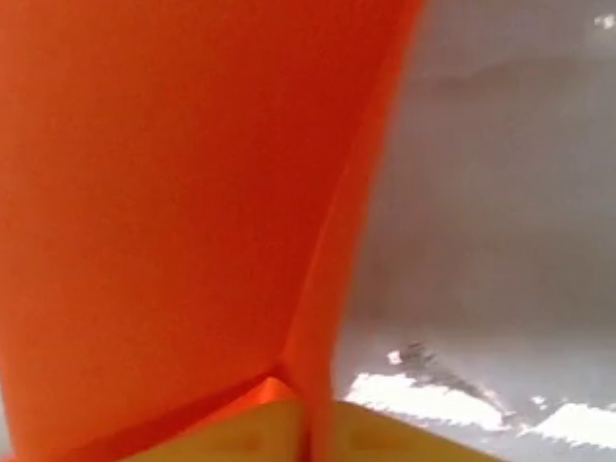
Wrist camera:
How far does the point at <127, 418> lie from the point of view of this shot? about 13 cm
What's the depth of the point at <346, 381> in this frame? about 13 cm
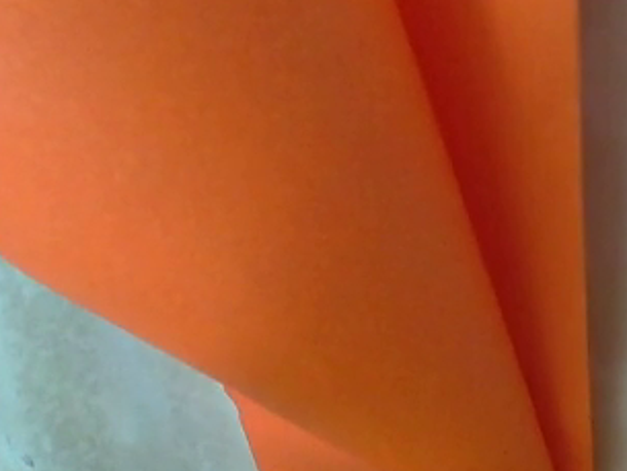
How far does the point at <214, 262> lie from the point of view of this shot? about 7 cm
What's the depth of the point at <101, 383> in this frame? about 15 cm
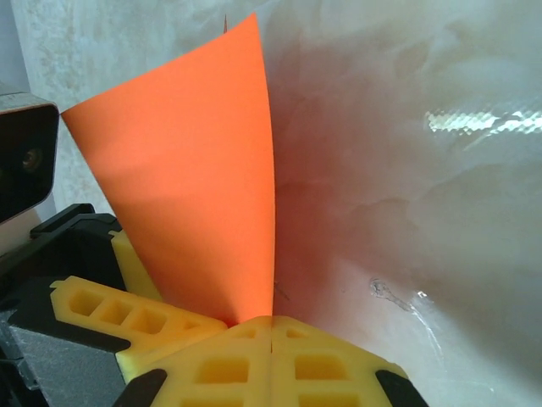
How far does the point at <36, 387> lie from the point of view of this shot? about 10 cm
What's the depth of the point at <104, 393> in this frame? about 9 cm
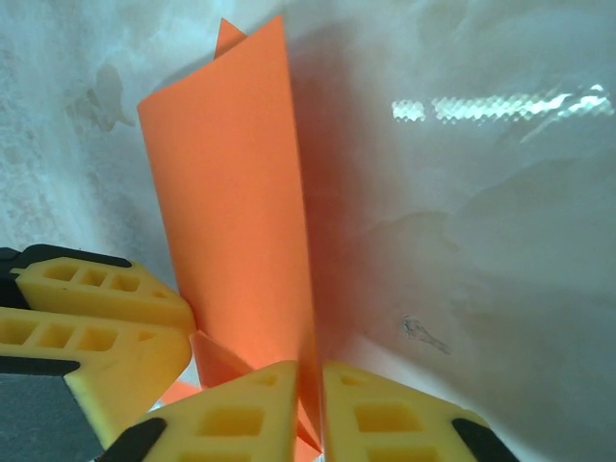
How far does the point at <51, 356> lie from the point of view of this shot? about 11 cm
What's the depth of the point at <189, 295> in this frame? about 15 cm
